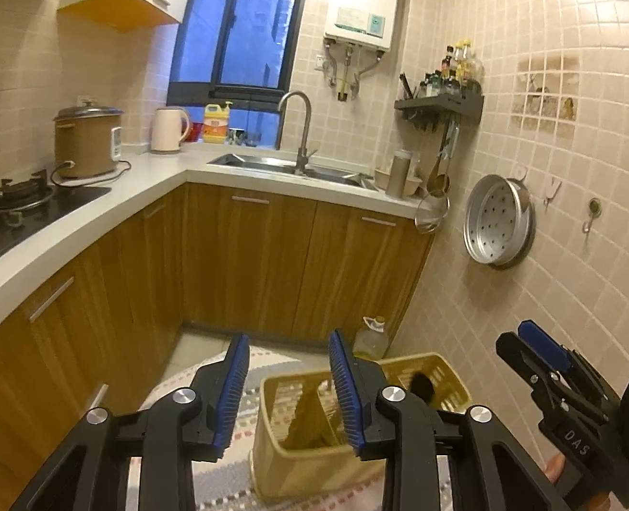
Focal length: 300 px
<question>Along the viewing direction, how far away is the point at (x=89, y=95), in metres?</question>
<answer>0.898 m</answer>
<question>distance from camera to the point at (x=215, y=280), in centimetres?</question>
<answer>122.3 cm</answer>
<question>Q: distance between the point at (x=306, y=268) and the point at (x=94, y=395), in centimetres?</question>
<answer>90.8 cm</answer>
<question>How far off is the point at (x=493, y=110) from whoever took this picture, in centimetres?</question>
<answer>79.0 cm</answer>
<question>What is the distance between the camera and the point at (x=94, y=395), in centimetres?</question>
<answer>52.6 cm</answer>
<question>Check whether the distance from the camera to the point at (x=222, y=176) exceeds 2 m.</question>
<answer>No</answer>
